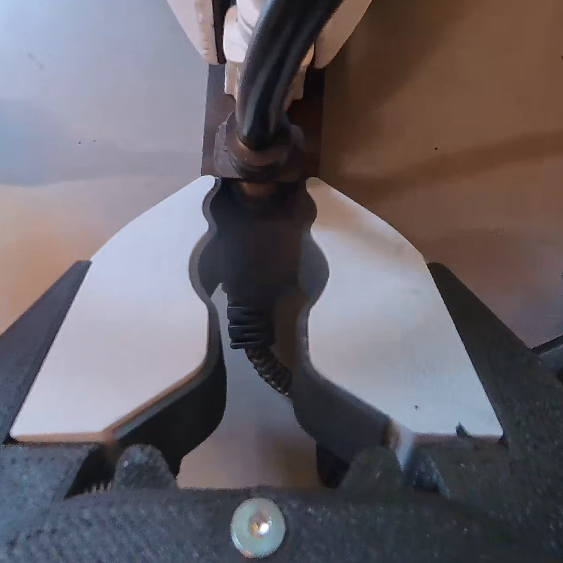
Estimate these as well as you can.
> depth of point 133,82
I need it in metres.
0.158 metres
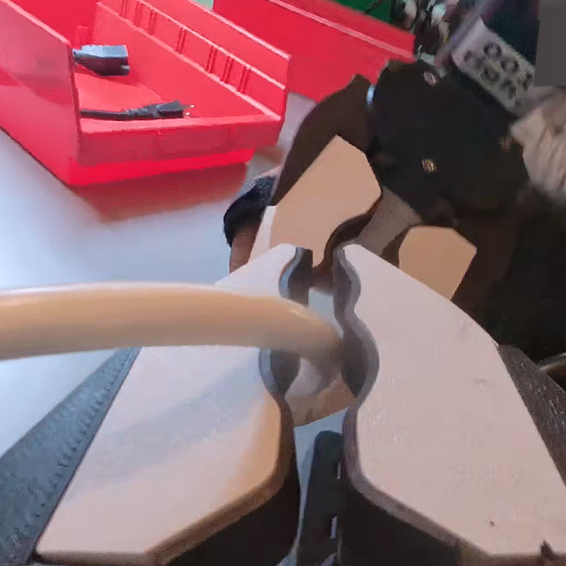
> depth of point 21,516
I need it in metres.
0.069 metres
